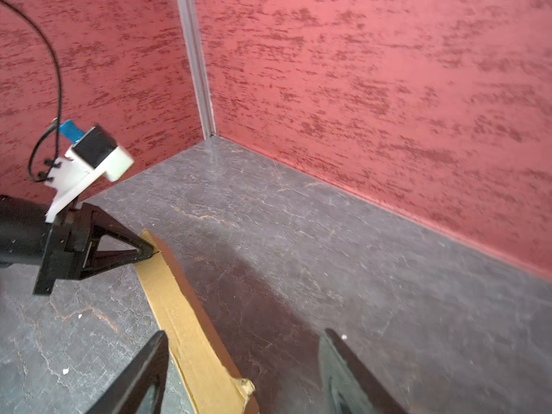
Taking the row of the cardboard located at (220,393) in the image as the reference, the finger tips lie above it.
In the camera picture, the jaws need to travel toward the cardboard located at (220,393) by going down.
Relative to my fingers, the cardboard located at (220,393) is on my left.
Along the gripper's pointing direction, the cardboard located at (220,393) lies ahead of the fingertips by 0.038 m.
